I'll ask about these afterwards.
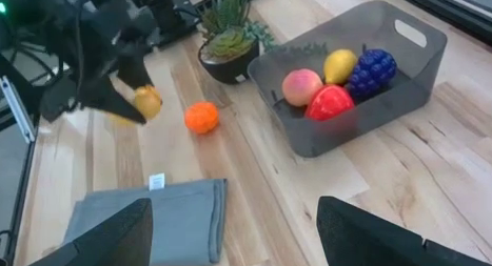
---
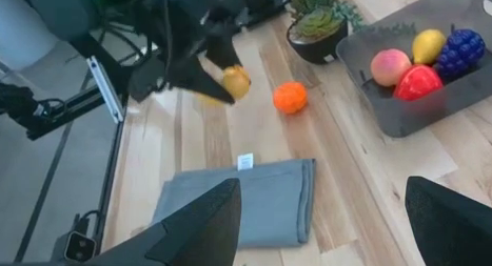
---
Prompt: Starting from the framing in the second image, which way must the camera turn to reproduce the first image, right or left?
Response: Right.

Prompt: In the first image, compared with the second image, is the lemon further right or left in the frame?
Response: Left.

